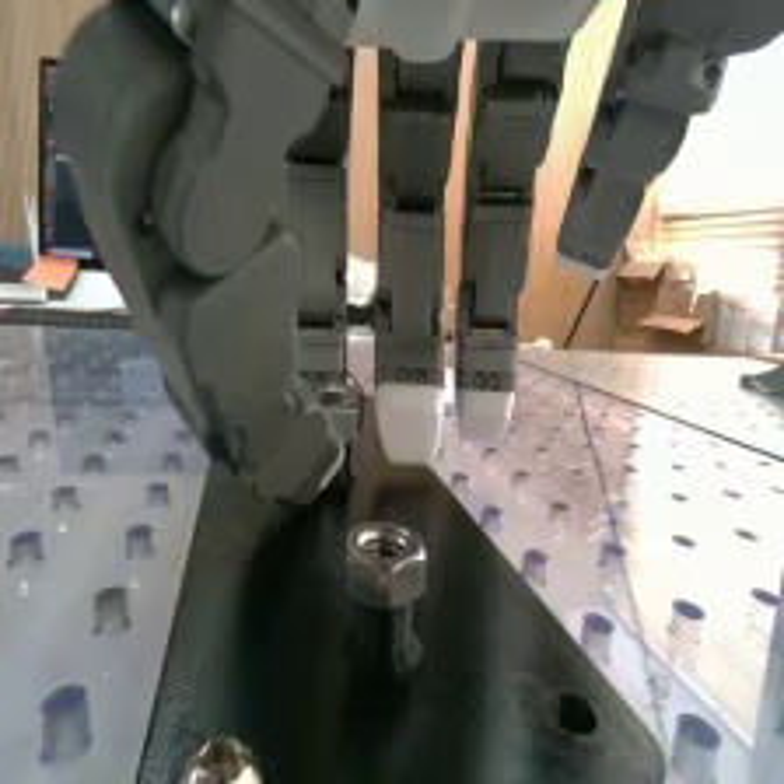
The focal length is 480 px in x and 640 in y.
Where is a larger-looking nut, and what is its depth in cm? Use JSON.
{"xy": [386, 561], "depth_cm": 7.4}
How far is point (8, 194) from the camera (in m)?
2.342
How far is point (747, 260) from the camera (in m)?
2.733
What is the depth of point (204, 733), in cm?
6.3
